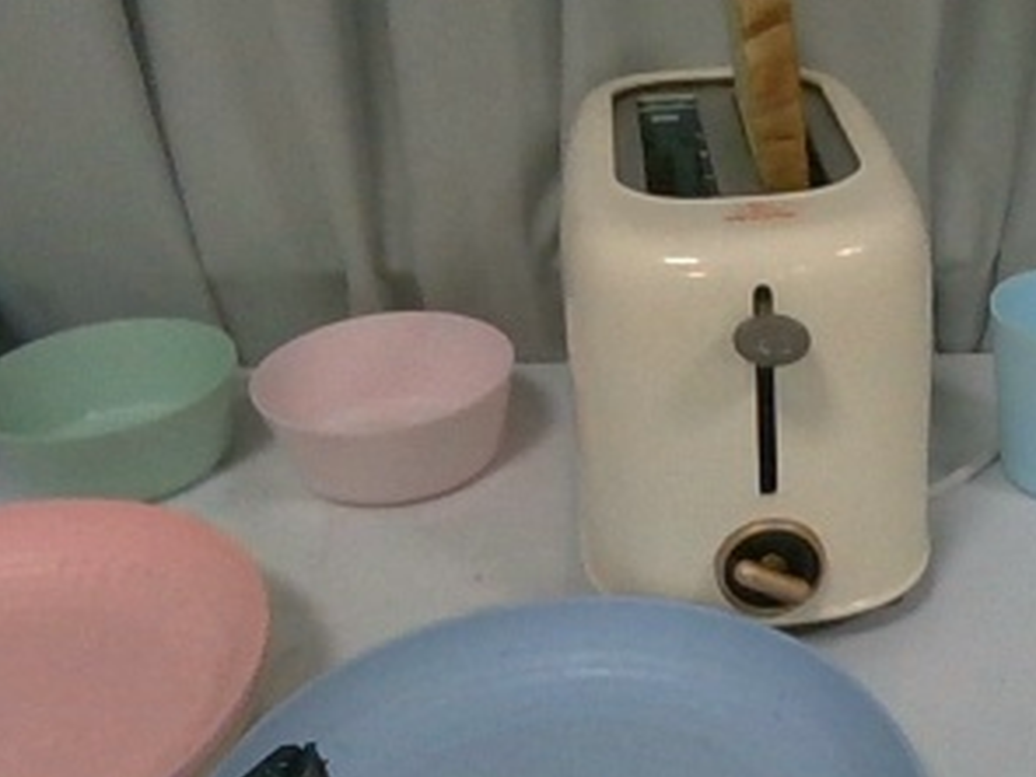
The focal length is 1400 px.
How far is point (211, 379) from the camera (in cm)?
66.5
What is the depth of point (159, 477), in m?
0.612
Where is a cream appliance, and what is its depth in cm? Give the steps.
Position in the image: (747, 327)
Edges: (568, 346), (929, 346)
Size in pixels = 929 − 568 = 361 px
Actual size ≈ 12.4 cm
Depth = focal length × actual size / size in pixels = 1400 × 12.4 / 361 = 48.1 cm
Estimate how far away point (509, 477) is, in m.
0.626
